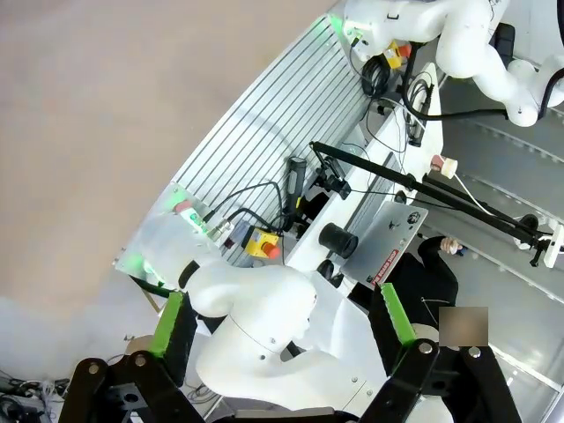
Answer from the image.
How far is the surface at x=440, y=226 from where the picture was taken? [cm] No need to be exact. Around 261 cm.
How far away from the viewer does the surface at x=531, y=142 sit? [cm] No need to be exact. That's 239 cm.
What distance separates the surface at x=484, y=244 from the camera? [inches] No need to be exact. The depth is 92 in.
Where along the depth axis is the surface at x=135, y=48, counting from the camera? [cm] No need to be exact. Close to 37 cm.
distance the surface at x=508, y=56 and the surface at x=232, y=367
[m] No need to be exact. Roughly 3.15 m in a straight line.
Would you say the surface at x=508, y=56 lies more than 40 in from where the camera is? yep
